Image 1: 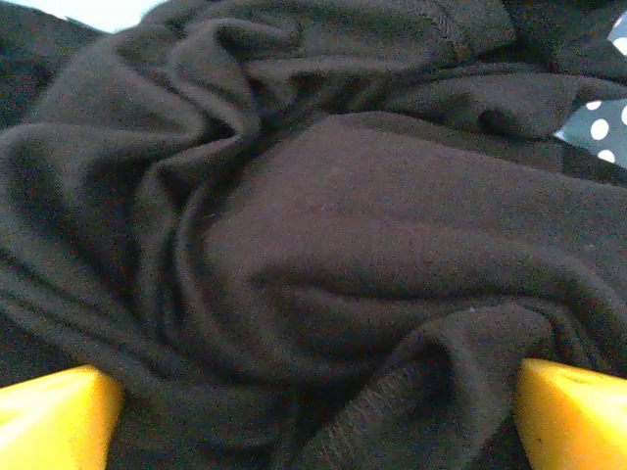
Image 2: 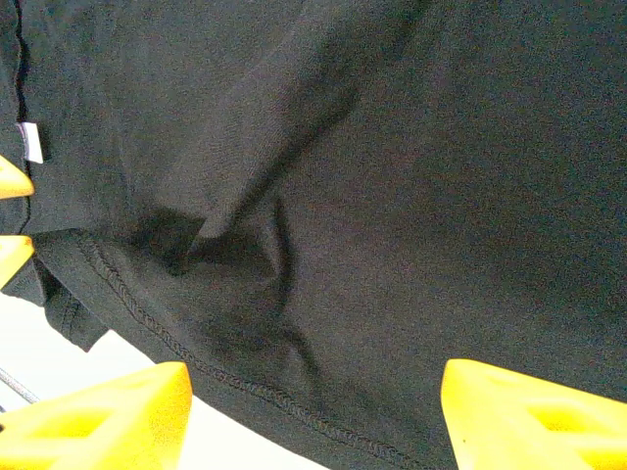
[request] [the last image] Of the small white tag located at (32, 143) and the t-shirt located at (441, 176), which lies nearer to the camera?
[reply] the t-shirt
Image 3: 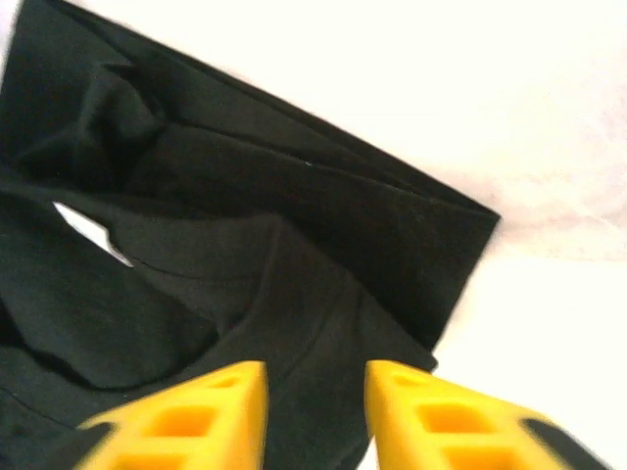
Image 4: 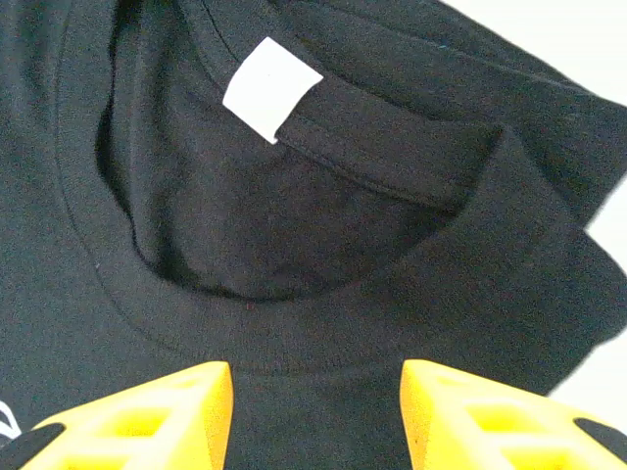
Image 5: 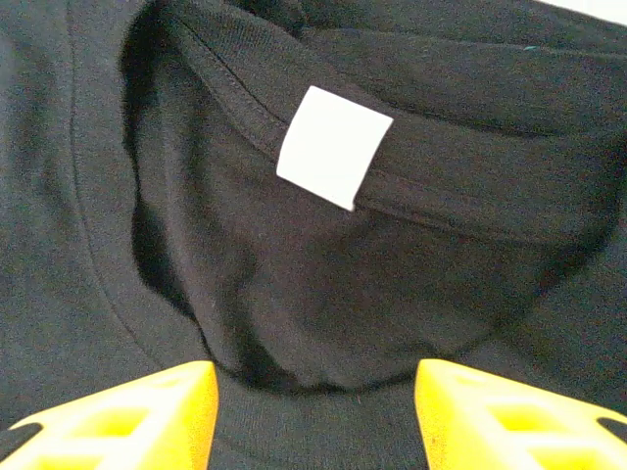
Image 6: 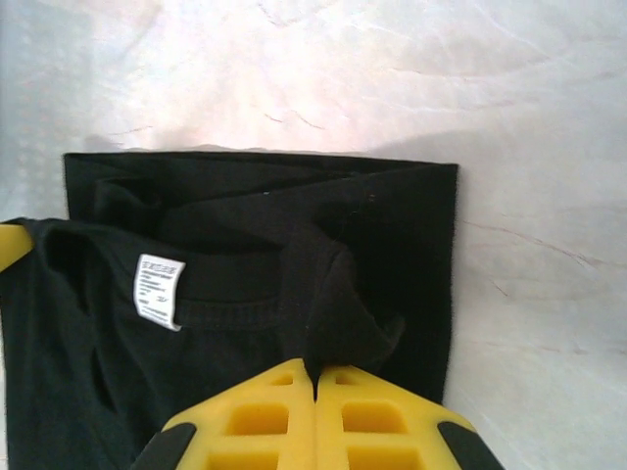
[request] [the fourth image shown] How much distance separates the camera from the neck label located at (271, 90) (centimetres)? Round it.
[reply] around 13 centimetres
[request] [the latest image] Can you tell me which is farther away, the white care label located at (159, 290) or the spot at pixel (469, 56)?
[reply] the white care label located at (159, 290)
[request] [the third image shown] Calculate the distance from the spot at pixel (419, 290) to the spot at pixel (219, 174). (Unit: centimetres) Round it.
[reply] around 9 centimetres
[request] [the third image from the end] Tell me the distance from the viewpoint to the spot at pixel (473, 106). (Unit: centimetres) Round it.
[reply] around 13 centimetres
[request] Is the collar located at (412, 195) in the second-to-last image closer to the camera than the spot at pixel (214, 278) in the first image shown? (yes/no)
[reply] no
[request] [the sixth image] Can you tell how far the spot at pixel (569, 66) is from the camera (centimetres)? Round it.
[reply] around 10 centimetres
